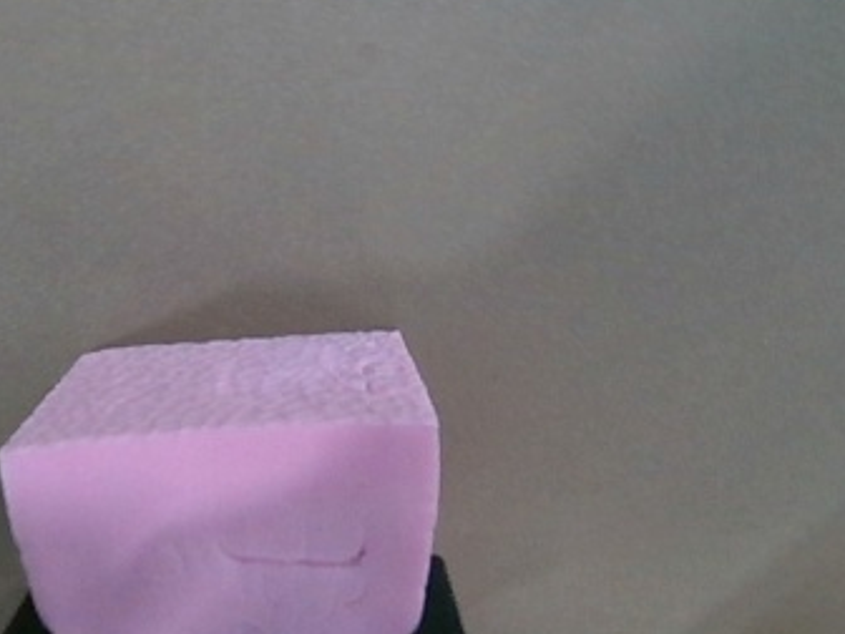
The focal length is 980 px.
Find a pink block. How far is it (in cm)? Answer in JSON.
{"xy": [220, 506], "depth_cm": 12.7}
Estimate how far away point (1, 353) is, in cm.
18.5
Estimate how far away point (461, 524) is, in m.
0.190
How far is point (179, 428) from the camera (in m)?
0.127
